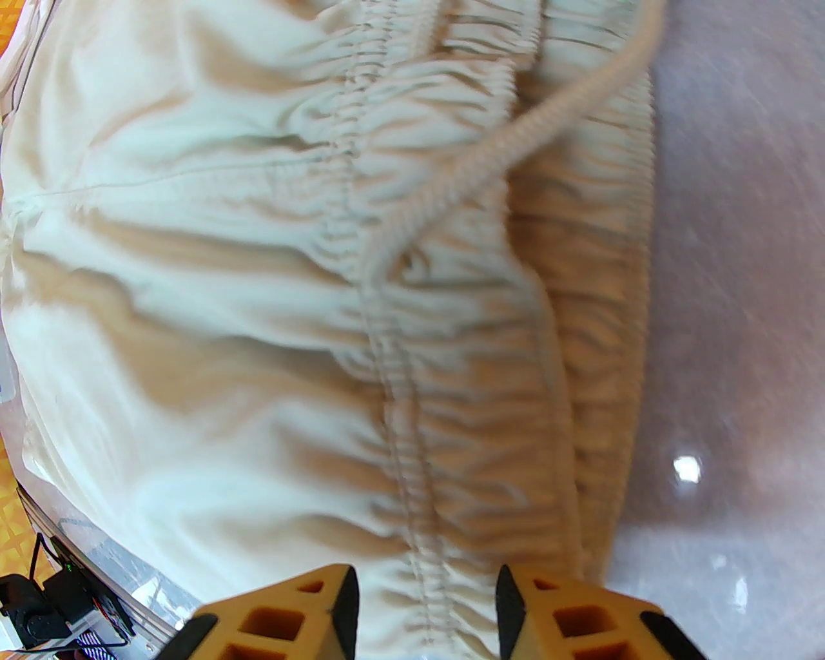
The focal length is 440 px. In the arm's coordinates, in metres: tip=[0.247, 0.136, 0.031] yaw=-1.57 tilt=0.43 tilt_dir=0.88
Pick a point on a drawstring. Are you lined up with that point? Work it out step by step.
Drawstring: at (515, 136)
Going straight down, the gripper lands at: (440, 543)
Error right in the image ≈ 0.014 m
Error up in the image ≈ 0.095 m
Image right, in the arm's axes = (cos(yaw), sin(yaw)) = (cos(-1.57), sin(-1.57)) = (0.001, -1.000)
Image up, in the arm's axes = (-sin(yaw), cos(yaw)) = (1.000, 0.001)
Move = error right * image right + error up * image up = 0.014 * (0.001, -1.000) + 0.095 * (1.000, 0.001) = (0.095, -0.014) m
Target = tip + move = (0.247, 0.136) + (0.095, -0.014) = (0.342, 0.122) m
Distance to move = sqrt(0.095^2 + (-0.014)^2) = 0.096 m
Lined up (within 0.02 m)? 0.096 >= 0.02, so no
